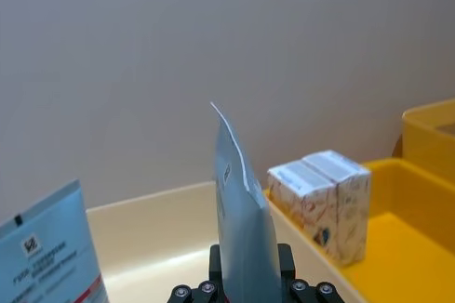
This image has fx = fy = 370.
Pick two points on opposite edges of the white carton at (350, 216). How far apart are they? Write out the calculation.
Actual size: about 10.8 cm
Edges: (332, 151), (362, 256)
Size in pixels = sqrt((362 - 332)^2 + (256 - 151)^2) = 109 px
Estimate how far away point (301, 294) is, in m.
0.15
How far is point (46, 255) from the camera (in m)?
0.17
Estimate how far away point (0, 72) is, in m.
0.29
